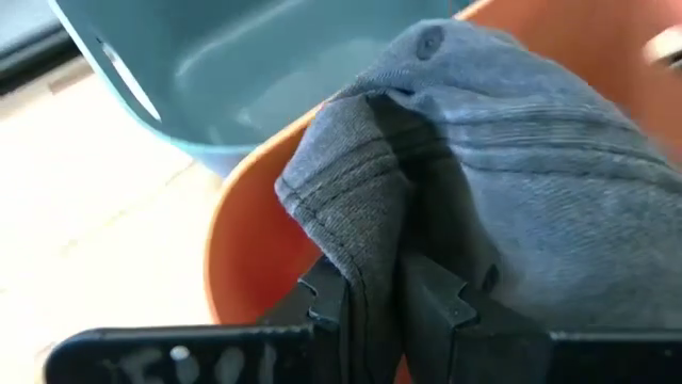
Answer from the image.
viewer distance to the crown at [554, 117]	8.6 centimeters
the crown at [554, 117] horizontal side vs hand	right
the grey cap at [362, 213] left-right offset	left 0.5 centimeters
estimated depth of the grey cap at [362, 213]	8.7 centimeters
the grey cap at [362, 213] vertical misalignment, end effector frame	up 2.1 centimeters
